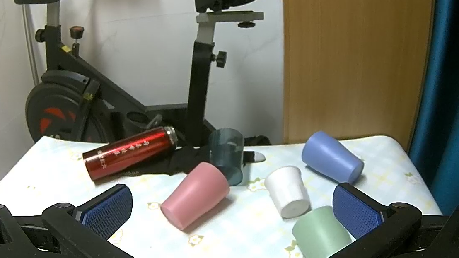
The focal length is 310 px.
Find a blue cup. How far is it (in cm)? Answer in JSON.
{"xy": [332, 156], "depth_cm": 46.2}
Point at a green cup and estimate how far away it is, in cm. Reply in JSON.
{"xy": [320, 235], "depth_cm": 32.8}
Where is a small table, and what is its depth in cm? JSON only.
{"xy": [52, 176], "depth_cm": 45.0}
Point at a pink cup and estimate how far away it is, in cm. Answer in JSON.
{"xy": [195, 199], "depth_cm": 39.2}
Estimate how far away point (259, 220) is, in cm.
40.1
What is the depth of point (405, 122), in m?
0.601
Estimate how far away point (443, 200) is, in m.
0.504
